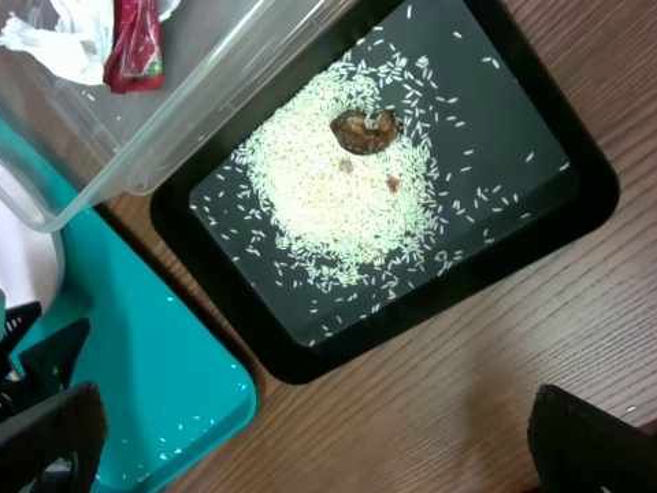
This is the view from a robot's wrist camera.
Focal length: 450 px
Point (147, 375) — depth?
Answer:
I'd say 43.8 cm.
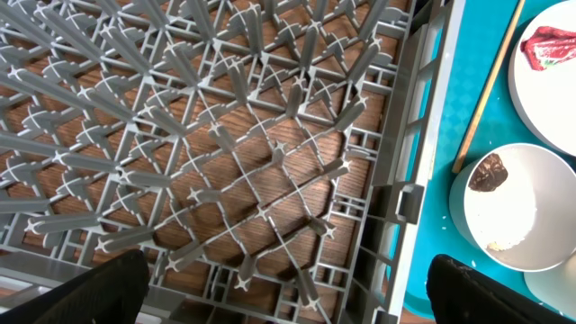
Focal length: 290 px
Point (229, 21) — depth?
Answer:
I'd say 29.9 cm.
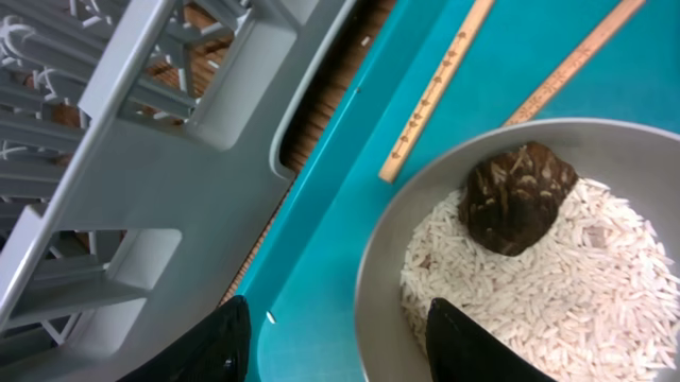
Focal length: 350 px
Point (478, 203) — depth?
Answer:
I'd say 11.7 cm.
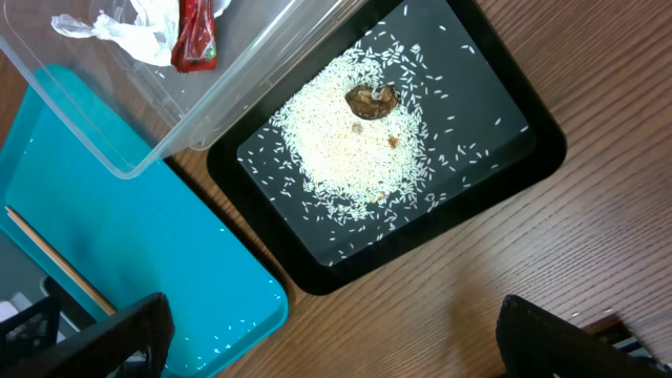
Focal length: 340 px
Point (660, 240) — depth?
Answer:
I'd say 28.4 cm.
